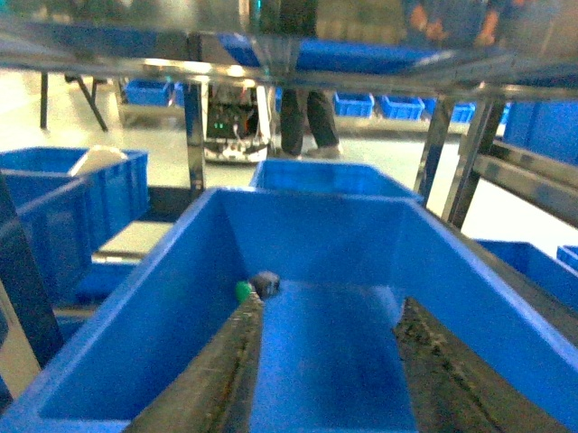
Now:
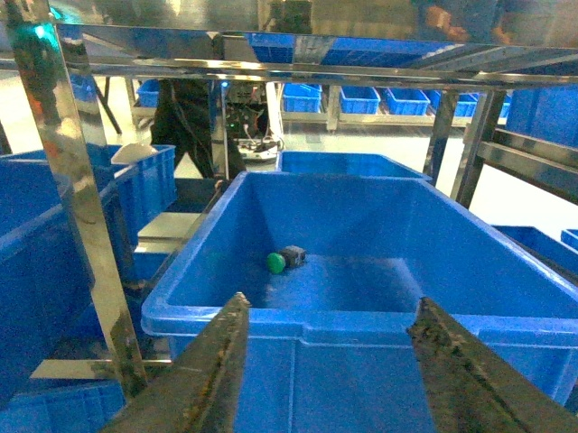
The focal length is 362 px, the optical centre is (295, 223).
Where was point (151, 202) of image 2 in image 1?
[116, 213]
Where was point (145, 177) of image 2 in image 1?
[109, 186]
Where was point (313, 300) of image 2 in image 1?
[284, 339]
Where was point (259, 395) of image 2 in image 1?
out of view
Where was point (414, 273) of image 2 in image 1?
[400, 305]
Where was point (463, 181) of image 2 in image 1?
[457, 196]
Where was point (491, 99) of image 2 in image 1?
[490, 109]
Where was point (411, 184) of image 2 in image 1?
[399, 206]
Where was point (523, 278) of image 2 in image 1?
[531, 346]
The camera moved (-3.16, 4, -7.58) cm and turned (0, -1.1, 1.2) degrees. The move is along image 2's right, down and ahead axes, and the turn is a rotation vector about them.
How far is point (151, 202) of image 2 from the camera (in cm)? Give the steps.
Match in image 1: (116, 213)
Lens distortion: small
With the camera's turn undone = (116, 213) rotated by (0, 1.1, -1.2) degrees = (124, 217)
Disparity in x = 124 − 151 = -27 px
Pixels from centre = 124 − 295 = -171 px
Depth = (focal length × move right − pixels from centre × move ahead) ÷ disparity = (362 × (-3.16) − (-171) × (-7.58)) ÷ (-27) = (-1143.92 − 1296.18) ÷ (-27) = -2440.1 ÷ (-27) = 90.4 cm
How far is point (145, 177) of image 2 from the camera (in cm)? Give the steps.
Match in image 1: (109, 186)
Lens distortion: small
With the camera's turn undone = (109, 186) rotated by (0, 1.1, -1.2) degrees = (117, 190)
Disparity in x = 117 − 145 = -28 px
Pixels from centre = 117 − 295 = -178 px
Depth = (focal length × move right − pixels from centre × move ahead) ÷ disparity = (362 × (-3.16) − (-178) × (-7.58)) ÷ (-28) = (-1143.92 − 1349.24) ÷ (-28) = -2493.16 ÷ (-28) = 89.0 cm
